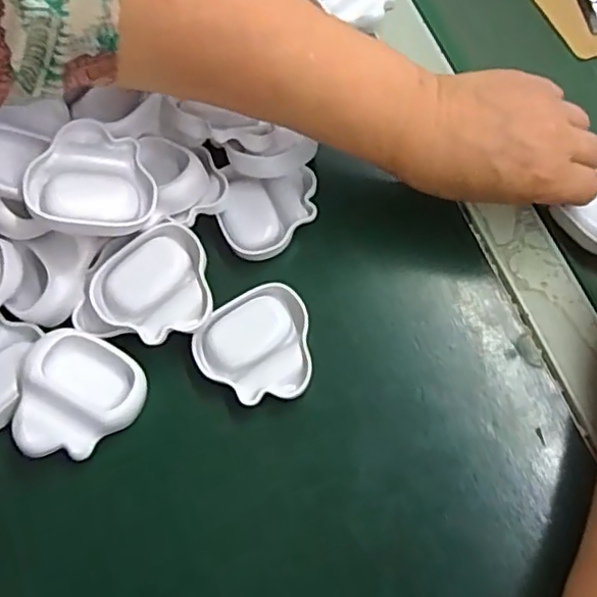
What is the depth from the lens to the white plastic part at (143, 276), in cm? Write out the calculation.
Edge pixels: (88, 293), (211, 293)
Actual size parallel to the image plane ≈ 6.7 cm
Size in pixels = 211 − 88 = 123 px
Focal length ≈ 630 px
Depth = focal length × actual size ÷ size in pixels = 630 × 6.7 ÷ 123 = 34.3 cm
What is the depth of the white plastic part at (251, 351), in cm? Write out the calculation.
Edge pixels: (253, 288), (253, 406)
Actual size parallel to the image plane ≈ 6.5 cm
Size in pixels = 406 − 288 = 118 px
Depth = focal length × actual size ÷ size in pixels = 630 × 6.5 ÷ 118 = 34.7 cm
